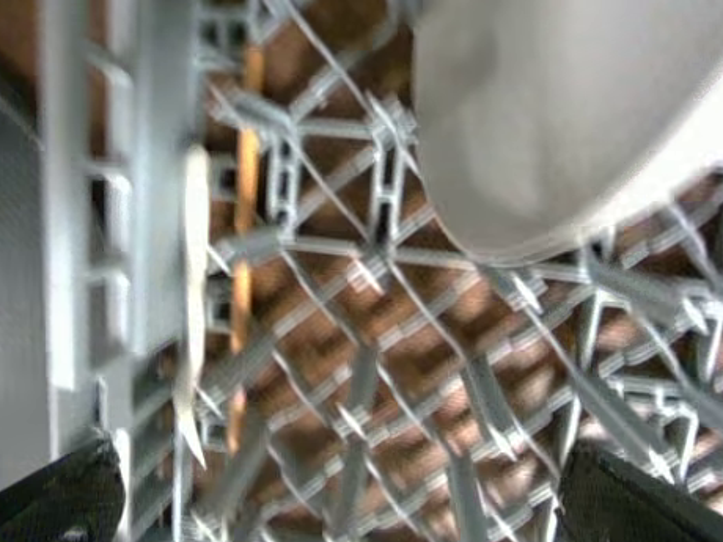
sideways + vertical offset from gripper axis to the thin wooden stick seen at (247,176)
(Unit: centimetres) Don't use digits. Five centimetres to the left, then two centimetres up
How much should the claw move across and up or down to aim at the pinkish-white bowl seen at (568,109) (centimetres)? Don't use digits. Five centimetres to the right, then six centimetres up
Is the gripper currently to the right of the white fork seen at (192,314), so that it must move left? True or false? True
